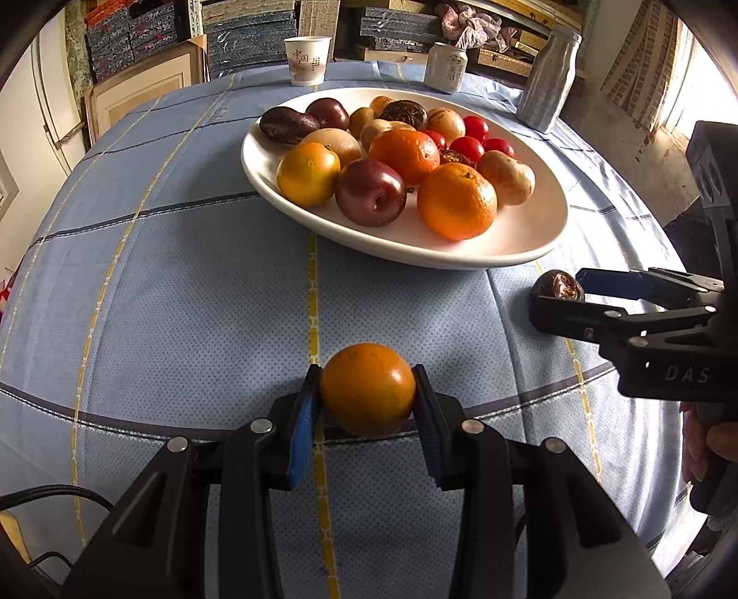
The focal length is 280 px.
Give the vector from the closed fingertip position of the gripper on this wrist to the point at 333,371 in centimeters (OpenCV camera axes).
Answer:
(-1.2, -1.0, -2.6)

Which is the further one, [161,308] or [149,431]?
[161,308]

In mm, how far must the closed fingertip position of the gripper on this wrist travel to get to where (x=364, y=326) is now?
27

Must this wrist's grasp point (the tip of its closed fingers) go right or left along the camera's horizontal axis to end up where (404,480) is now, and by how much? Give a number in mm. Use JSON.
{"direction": "right", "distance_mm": 18}

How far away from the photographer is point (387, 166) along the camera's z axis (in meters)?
0.142

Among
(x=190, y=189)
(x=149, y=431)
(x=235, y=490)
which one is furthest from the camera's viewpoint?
(x=190, y=189)

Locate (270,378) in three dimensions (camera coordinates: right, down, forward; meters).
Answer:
(-0.044, 0.035, 0.126)

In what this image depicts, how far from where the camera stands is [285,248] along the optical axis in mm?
164

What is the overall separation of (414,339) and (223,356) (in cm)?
9.7

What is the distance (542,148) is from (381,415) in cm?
42.0

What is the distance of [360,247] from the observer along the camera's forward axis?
0.412ft

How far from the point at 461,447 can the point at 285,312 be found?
0.106 meters

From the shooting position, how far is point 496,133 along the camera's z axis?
0.234 meters

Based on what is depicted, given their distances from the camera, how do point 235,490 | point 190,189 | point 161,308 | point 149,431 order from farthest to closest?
point 190,189 > point 161,308 > point 149,431 > point 235,490

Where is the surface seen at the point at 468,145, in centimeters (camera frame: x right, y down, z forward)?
(8.5, -13.0, 19.5)

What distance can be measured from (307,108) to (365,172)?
11.8 cm

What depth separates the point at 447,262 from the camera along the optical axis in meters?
0.121

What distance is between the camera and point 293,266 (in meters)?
0.158

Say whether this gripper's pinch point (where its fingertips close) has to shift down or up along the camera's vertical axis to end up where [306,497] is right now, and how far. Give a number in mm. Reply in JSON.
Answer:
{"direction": "down", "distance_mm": 48}

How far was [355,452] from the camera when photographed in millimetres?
112

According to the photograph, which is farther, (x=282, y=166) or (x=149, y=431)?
(x=282, y=166)

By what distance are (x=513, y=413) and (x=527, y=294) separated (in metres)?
0.080

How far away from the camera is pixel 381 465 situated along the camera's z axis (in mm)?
110

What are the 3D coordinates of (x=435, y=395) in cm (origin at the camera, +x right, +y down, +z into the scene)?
(2.5, 3.2, 9.6)

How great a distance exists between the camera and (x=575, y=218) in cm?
22.1

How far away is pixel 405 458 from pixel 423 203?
0.131 meters

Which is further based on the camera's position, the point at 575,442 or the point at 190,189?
the point at 190,189
